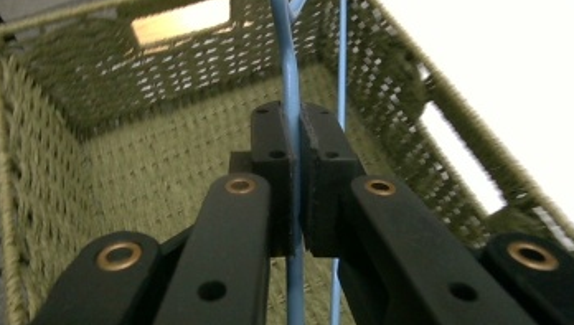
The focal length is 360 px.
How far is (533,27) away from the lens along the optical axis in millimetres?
422

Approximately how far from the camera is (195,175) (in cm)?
30.4

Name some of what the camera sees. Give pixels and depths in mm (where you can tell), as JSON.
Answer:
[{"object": "green woven basket", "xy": [50, 134], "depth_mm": 256}, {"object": "blue wire hanger", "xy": [287, 75]}]

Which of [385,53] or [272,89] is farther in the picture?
[272,89]

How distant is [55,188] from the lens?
234mm

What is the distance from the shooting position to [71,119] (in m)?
0.304

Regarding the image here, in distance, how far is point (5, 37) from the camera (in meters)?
0.233

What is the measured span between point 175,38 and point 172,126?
7.8 centimetres

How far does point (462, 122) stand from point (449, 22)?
0.828 feet

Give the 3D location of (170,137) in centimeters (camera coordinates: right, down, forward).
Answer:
(-10.6, -2.3, 32.0)

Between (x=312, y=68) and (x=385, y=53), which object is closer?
(x=385, y=53)

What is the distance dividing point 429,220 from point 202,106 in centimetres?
29.7

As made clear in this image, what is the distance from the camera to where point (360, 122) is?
335mm

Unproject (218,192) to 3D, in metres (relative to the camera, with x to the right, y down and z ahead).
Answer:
(-0.015, 0.006, 0.077)

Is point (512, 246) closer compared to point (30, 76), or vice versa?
point (512, 246)

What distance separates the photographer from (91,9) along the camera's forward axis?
24.3 cm

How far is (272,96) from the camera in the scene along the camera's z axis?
351 mm

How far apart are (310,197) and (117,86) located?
273mm
